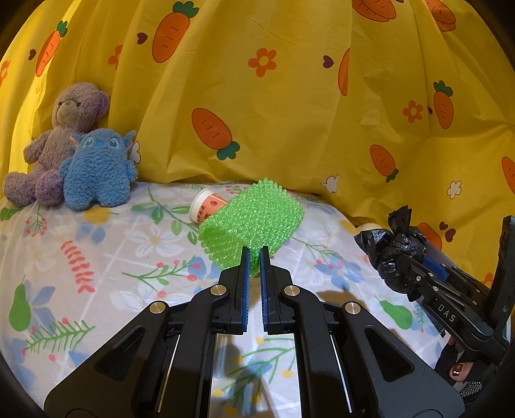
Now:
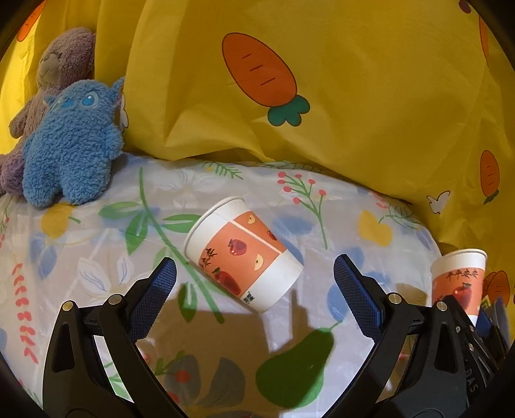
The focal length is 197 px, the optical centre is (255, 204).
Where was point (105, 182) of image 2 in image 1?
[128, 194]
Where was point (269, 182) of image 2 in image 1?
[221, 191]
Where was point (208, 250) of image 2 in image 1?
[202, 206]
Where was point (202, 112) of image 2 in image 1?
[182, 155]
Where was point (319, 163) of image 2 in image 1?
[249, 178]
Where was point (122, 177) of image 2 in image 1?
[137, 192]
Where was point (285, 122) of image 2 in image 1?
[227, 157]
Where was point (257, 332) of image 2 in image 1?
hidden
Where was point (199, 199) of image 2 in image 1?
[186, 200]
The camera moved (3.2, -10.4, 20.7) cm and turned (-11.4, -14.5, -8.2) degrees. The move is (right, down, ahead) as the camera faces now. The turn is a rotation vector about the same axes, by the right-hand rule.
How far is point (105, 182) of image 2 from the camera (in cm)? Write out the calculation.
Match in image 1: (128, 194)
Lens distortion: too large to triangulate
Depth by eye ≈ 20.5 cm
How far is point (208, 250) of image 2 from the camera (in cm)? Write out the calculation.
Match in image 1: (202, 206)
Lens distortion: small
Corrected for the turn = (202, 206) rotated by (11.4, 14.5, 8.2) degrees = (256, 163)
Shift in y = 163 − 250 = -87 px
Pixels from centre = 163 − 204 = -41 px
Depth = (focal length × move down − pixels from centre × move ahead) ÷ shift = (197 × (-10.4) − (-41) × 20.7) ÷ (-87) = (-2048.8 − (-848.7)) ÷ (-87) = -1200.1 ÷ (-87) = 13.8 cm
